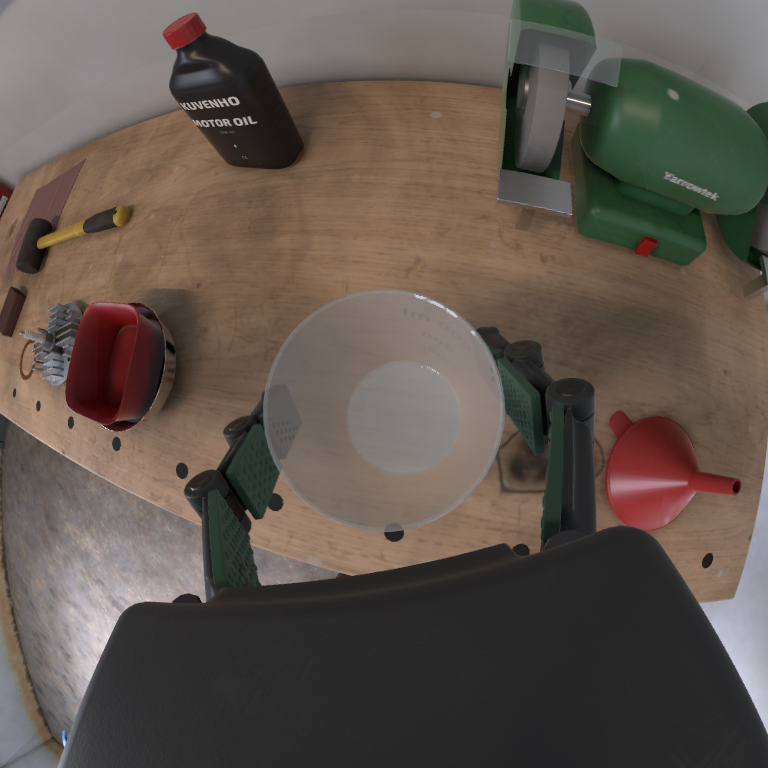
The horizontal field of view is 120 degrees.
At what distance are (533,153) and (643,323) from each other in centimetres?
20.7

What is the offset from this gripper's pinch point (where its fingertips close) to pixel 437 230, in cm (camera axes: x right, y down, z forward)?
(5.6, -16.1, 18.0)

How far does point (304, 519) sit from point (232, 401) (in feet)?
0.462

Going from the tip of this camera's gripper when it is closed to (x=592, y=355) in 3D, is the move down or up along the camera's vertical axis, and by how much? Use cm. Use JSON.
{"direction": "up", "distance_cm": 3.1}

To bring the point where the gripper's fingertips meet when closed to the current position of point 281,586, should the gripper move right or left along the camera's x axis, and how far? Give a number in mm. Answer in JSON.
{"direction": "left", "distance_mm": 16}

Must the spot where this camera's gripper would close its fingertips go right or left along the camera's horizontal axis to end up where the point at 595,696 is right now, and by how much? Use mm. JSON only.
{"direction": "right", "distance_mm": 22}

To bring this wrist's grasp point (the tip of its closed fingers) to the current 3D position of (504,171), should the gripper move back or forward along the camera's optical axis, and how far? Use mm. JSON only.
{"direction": "forward", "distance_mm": 73}

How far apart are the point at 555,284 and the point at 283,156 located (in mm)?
338

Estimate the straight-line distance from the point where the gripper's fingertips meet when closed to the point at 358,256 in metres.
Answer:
0.232

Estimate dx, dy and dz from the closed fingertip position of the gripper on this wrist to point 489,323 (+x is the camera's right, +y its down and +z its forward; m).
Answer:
(0.100, -0.060, 0.160)

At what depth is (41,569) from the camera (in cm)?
138.9

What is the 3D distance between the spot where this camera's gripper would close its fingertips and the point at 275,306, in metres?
0.239

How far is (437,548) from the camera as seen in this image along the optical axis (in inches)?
12.19

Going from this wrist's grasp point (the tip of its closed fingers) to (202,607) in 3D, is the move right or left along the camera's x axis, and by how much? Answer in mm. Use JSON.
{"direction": "left", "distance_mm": 28}

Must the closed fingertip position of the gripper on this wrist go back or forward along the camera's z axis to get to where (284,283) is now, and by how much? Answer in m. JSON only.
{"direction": "forward", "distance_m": 0.196}

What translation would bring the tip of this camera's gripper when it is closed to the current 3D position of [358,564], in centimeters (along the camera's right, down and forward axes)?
(-2.3, 16.7, 14.7)

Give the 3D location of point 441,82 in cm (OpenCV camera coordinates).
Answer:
(8.0, -41.9, 38.3)

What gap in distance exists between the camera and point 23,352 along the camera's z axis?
0.440 m

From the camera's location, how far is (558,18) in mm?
132

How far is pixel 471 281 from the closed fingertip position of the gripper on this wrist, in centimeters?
21.5
